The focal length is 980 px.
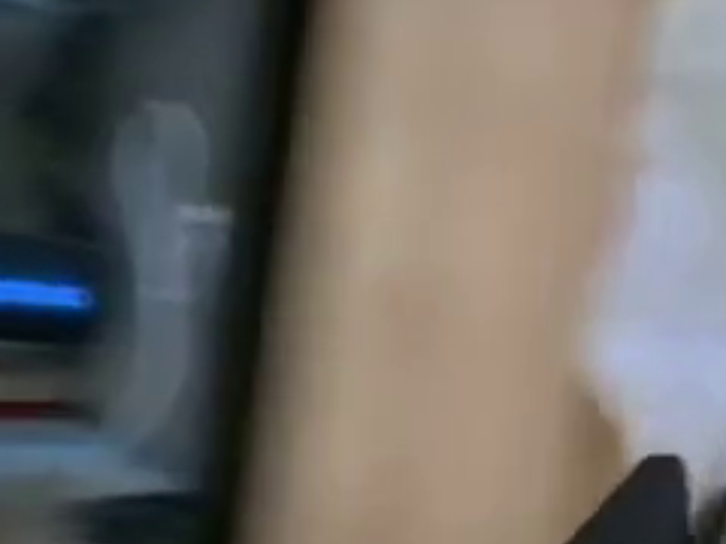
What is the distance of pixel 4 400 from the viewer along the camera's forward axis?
293.0cm

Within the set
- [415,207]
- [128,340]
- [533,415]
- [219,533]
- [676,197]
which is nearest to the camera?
[676,197]

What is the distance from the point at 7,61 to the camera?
336.2 cm

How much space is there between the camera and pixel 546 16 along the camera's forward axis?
0.765 ft

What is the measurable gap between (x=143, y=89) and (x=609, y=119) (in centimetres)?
255.7

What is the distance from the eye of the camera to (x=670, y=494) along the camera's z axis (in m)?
0.09

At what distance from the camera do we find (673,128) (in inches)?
7.34

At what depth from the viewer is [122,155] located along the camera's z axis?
2.73 meters

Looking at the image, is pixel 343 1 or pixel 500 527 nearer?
pixel 500 527

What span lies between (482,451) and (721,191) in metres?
0.09

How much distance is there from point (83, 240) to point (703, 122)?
2.83 metres

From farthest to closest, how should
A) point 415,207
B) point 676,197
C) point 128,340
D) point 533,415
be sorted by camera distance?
point 128,340
point 415,207
point 533,415
point 676,197

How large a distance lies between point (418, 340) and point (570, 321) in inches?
2.24

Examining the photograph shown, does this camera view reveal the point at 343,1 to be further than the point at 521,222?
Yes

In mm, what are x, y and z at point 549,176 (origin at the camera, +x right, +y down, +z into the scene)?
(43, -22, 225)

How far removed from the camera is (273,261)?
32.9 centimetres

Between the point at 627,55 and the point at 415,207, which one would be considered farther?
the point at 415,207

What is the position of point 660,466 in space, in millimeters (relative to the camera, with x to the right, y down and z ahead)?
(31, 20, 98)

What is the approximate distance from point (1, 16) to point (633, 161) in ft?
11.02

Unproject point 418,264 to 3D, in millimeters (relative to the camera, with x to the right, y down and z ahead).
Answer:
(16, -2, 265)

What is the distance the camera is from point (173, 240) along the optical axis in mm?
2377

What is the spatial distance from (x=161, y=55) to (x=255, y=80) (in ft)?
7.71

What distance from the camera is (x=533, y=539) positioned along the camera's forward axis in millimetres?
214
